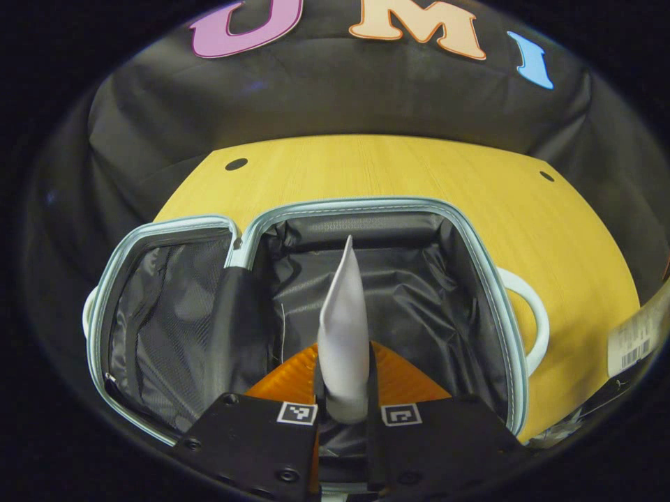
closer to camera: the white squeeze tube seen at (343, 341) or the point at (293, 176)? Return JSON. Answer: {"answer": "white squeeze tube seen at (343, 341)"}
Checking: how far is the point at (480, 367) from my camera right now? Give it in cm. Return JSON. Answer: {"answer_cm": 14.5}
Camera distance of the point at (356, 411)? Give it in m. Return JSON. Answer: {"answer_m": 0.079}
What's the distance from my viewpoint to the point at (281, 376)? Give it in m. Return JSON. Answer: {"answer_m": 0.091}
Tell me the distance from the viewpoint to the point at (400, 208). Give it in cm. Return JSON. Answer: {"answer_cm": 22.2}
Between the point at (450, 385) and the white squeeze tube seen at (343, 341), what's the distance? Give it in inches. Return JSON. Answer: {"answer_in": 6.1}
